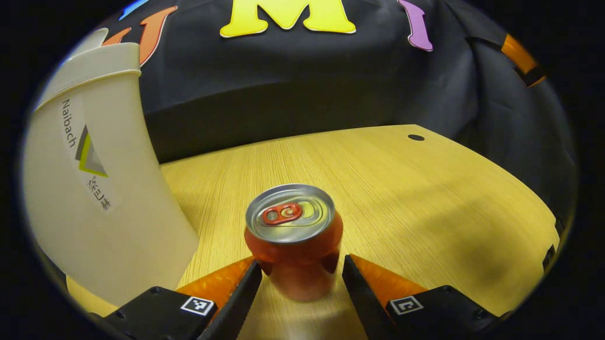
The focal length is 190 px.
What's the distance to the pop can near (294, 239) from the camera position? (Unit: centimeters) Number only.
8.3
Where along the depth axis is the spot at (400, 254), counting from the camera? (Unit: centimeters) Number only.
15.9
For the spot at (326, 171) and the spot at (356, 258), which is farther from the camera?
spot at (326, 171)
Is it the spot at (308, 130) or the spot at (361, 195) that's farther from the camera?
spot at (308, 130)
